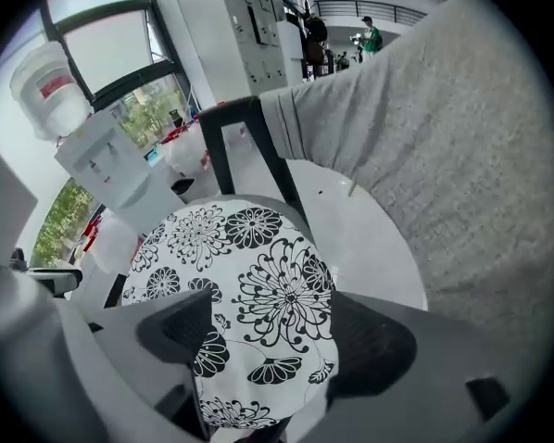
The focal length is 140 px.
depth to the spot at (193, 287) (millimeters) = 189
the spot at (162, 109) ↔ the spot at (185, 174) distance (millimeters) = 916
the spot at (175, 109) rearward offset from the spot at (189, 248) (millimeters) = 594
more remote of the spot at (300, 320) and the spot at (153, 130) = spot at (153, 130)
the spot at (162, 109) observed depth (millimeters) = 921
measured depth of the spot at (185, 174) (millimeters) = 881
